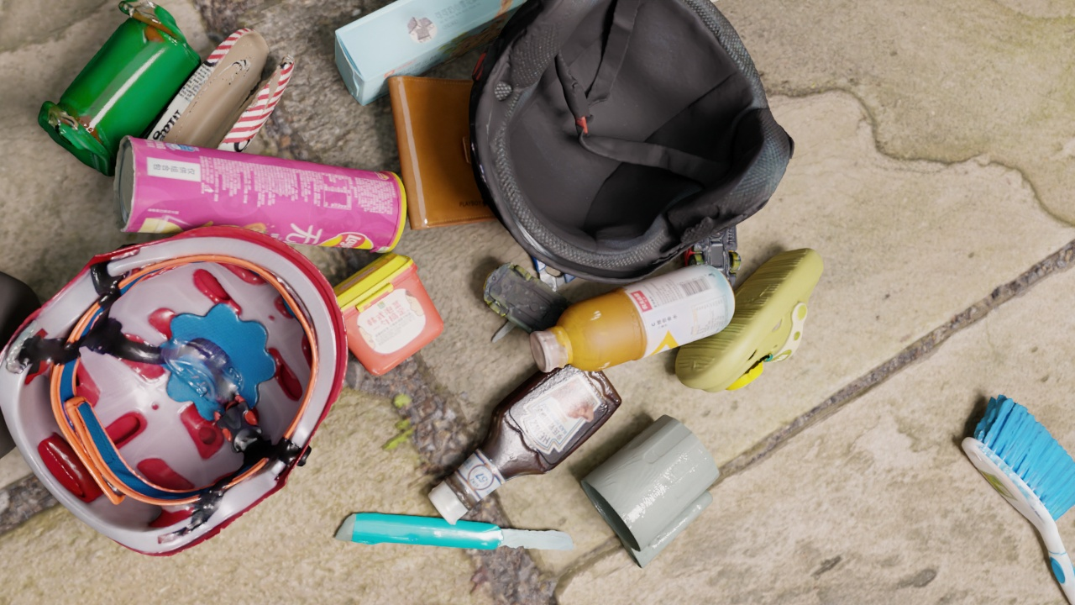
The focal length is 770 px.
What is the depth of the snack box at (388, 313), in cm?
66.8
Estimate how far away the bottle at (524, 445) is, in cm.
71.3
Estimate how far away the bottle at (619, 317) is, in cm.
69.4
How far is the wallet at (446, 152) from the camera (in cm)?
69.6
